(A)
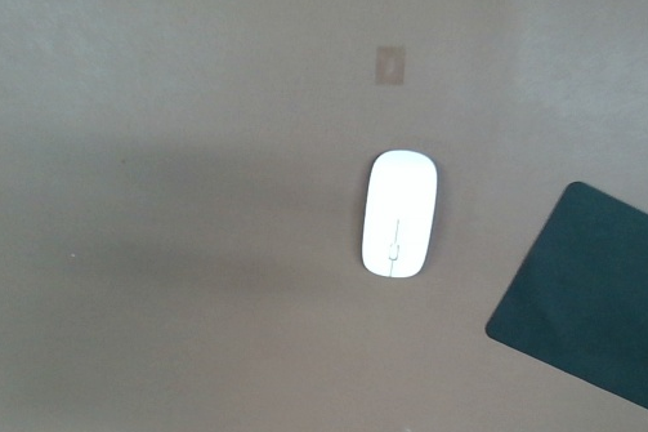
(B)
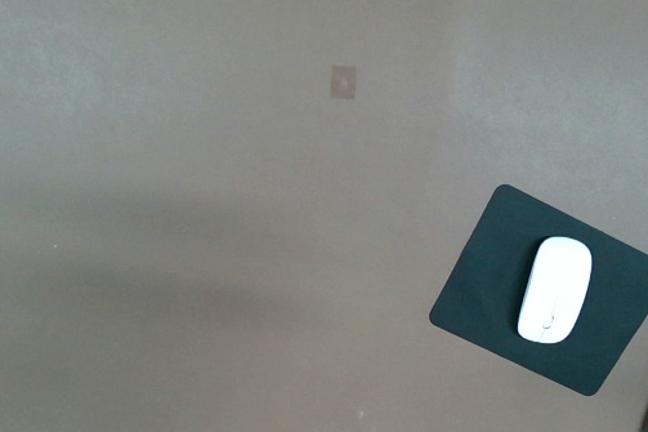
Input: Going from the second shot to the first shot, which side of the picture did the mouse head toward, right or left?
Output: left
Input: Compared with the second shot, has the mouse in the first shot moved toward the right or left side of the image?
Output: left
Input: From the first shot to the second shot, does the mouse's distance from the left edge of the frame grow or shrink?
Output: grow
